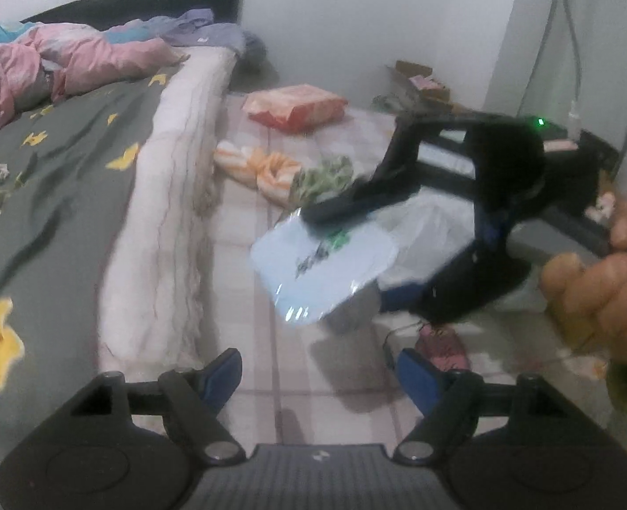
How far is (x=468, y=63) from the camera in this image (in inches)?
59.96

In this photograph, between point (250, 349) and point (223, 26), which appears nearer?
point (250, 349)

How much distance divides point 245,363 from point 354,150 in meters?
0.41

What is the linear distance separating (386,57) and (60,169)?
2.01 meters

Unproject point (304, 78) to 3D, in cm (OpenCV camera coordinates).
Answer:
(-6.1, -107.4, 181.4)

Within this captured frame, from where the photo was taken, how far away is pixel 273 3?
1.47 metres

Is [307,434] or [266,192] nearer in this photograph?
[307,434]

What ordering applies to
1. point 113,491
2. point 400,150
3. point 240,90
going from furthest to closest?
point 240,90 → point 400,150 → point 113,491

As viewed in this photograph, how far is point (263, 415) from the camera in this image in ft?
0.64

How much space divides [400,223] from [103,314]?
24.3 cm

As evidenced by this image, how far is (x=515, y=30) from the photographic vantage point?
3.897ft

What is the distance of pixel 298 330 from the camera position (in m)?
0.25

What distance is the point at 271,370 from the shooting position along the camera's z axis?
0.22 meters

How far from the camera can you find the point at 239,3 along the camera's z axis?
1426mm

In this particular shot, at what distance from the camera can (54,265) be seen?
0.17 meters

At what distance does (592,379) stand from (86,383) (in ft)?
1.47

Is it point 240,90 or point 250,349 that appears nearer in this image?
point 250,349

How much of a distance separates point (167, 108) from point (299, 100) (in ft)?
0.73

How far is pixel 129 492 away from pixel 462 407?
0.262 feet

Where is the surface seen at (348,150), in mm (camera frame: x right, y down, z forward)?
(55, -171, 520)

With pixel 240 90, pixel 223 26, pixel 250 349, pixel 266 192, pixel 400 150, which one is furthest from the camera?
pixel 240 90

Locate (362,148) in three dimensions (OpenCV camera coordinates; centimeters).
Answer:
(8.1, -17.9, 53.4)

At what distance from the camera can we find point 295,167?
35.5 centimetres
